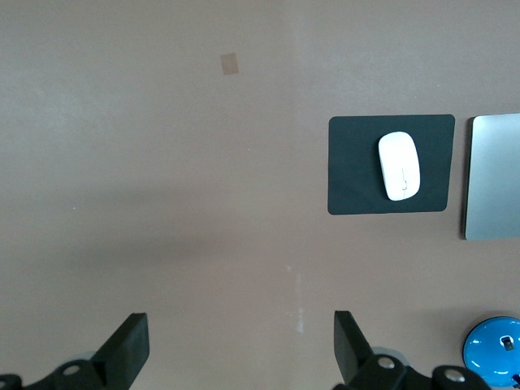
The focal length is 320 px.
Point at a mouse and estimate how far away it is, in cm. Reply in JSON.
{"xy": [398, 152], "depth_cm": 50.7}
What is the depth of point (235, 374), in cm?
61.1
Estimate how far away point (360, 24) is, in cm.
47.0
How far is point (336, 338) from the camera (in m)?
0.143
